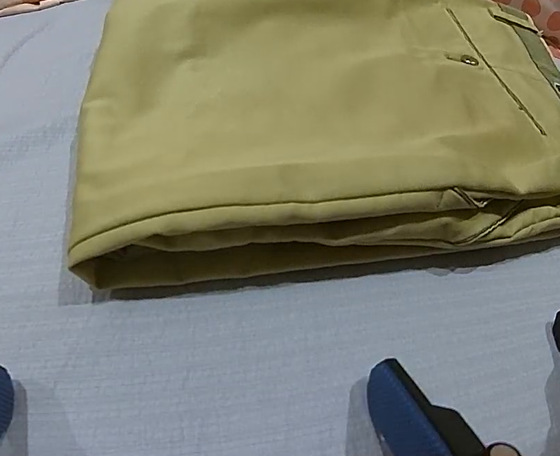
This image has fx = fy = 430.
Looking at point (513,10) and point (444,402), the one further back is point (513,10).
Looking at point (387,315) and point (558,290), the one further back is point (558,290).
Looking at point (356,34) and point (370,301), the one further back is point (356,34).
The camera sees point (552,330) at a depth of 14.0 cm.
